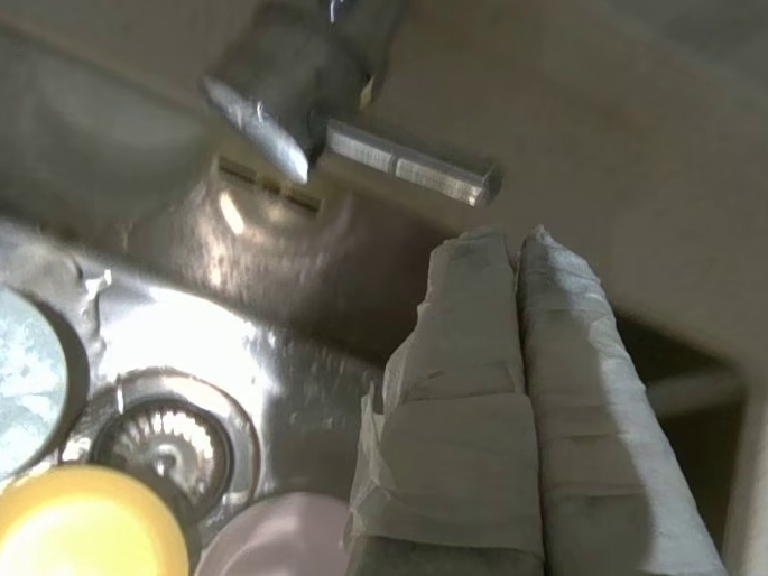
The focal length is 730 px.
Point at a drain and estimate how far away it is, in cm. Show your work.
Pixel: (164, 428)
Endpoints: (93, 398), (253, 489)
Size in pixels = sqrt((253 - 93)**2 + (489 - 398)**2) = 184 px
Actual size ~ 11.6 cm
Distance from the camera = focal length * actual size / size in pixels = 730 * 11.6 / 184 = 46.0 cm
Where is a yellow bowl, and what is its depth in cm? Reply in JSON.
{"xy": [64, 568], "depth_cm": 39.4}
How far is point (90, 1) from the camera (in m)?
0.295
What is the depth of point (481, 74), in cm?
34.5
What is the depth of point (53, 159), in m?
0.391
